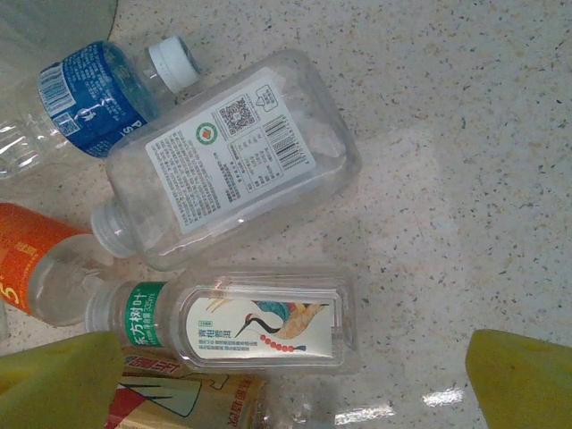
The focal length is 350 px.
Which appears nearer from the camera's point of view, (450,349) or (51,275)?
(51,275)

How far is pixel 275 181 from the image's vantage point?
19.0 centimetres

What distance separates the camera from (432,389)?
21.7 centimetres

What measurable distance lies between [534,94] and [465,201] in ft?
0.267

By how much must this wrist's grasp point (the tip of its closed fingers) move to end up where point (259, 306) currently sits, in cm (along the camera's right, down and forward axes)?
(-1.5, 1.0, 8.5)

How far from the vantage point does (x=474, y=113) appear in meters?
0.226

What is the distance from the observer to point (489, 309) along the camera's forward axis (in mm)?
216

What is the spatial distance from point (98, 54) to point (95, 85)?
0.060 ft

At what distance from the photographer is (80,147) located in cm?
21.9

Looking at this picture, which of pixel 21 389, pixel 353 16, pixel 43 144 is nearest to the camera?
pixel 21 389

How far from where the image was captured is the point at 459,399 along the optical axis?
214 mm

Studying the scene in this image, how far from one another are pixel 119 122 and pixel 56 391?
18.1 centimetres

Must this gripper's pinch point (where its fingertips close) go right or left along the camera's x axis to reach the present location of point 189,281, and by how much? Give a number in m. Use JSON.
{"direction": "left", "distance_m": 0.056}

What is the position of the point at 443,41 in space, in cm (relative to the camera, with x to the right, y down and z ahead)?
(10.5, -11.9, 23.3)

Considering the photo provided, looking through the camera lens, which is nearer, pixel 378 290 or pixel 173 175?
pixel 173 175

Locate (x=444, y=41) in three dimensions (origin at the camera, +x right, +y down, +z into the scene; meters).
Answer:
(0.106, -0.119, 0.233)

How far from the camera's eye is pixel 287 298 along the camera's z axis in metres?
0.177

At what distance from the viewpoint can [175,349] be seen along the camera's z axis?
0.190 metres

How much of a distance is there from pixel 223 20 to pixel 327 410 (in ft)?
0.934

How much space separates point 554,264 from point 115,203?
0.272m

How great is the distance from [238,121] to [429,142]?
126 mm

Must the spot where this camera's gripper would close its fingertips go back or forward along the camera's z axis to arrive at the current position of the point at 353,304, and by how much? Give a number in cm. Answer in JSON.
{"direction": "forward", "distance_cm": 8.4}

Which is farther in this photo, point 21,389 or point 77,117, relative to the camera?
point 77,117

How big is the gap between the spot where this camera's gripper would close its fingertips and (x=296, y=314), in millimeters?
82

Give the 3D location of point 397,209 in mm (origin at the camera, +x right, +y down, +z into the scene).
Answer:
(72, -6, 229)

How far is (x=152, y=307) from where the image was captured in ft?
0.654

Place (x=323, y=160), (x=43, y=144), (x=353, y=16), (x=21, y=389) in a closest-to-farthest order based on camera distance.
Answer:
(x=21, y=389) → (x=323, y=160) → (x=43, y=144) → (x=353, y=16)
